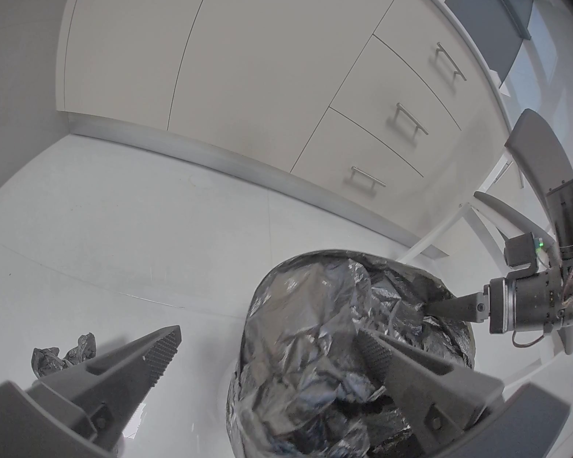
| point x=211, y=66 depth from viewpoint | 337 mm |
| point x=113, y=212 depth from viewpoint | 310 mm |
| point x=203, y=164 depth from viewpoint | 568 mm |
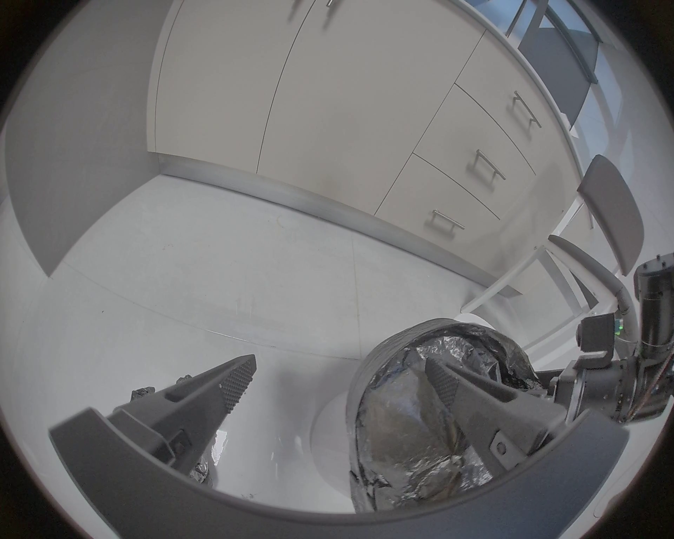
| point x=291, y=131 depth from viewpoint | 380 mm |
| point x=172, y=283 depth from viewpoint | 285 mm |
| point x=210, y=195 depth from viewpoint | 488 mm |
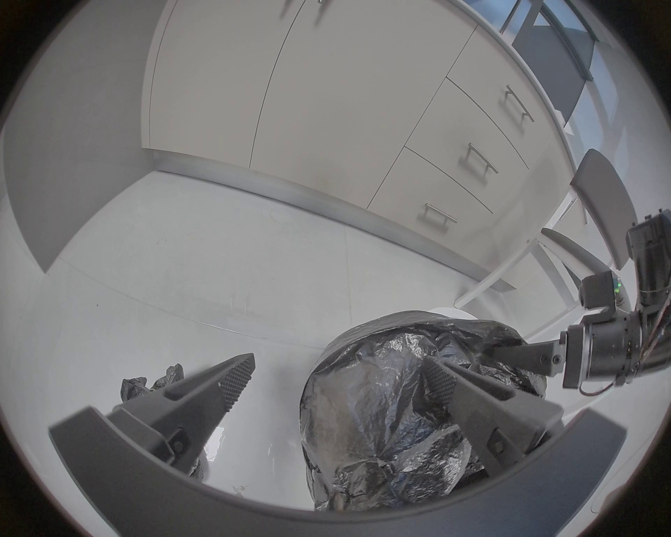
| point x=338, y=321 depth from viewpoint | 389 mm |
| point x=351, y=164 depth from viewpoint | 454 mm |
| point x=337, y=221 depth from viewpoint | 655 mm |
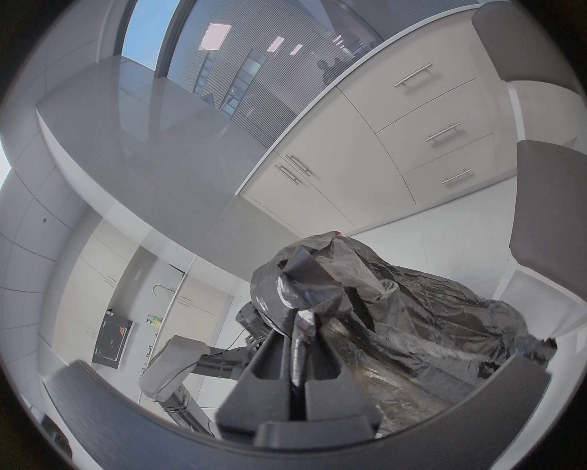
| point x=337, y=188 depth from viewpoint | 748 mm |
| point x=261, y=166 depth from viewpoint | 755 mm |
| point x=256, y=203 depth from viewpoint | 1007 mm |
